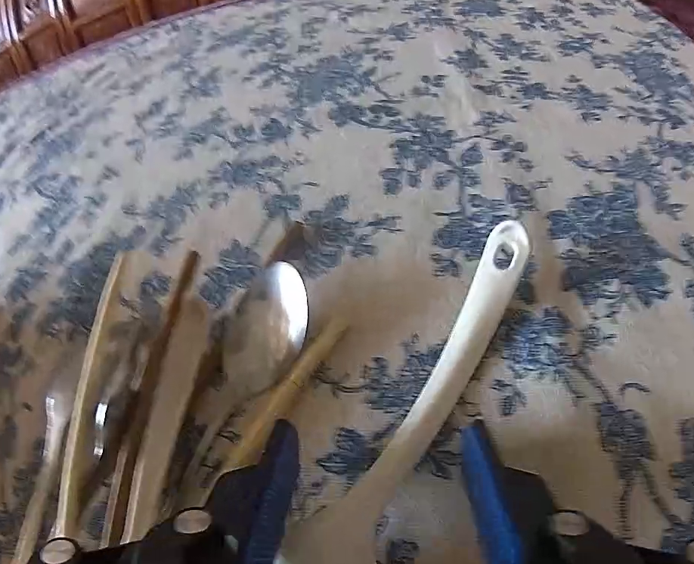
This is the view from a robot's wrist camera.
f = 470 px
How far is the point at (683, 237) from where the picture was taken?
15.8cm

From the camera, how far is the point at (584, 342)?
13.7cm

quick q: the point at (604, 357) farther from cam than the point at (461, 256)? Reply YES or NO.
NO

